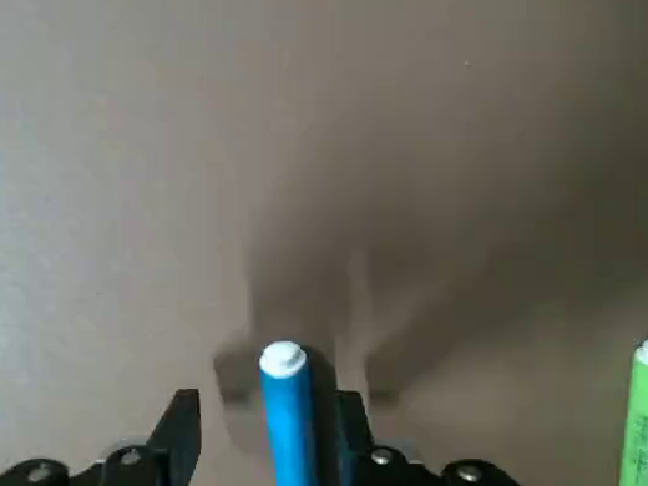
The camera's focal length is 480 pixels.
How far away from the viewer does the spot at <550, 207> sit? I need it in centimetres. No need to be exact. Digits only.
15
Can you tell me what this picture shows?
A blue, marker-like stick with a white end stands between two black gripper fingers over a plain brownish-grey surface, with part of a green object at the right edge.
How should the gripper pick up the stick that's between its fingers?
Close gently around its sides.
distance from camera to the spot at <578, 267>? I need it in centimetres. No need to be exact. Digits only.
16
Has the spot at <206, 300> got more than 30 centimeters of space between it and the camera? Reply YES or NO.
NO
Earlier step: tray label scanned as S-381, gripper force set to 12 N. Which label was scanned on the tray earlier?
The tray label was scanned as S-381.
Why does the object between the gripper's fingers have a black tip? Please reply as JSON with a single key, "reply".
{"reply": "The tip isn't black; it is white."}
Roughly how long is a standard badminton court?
About 13.4 metres
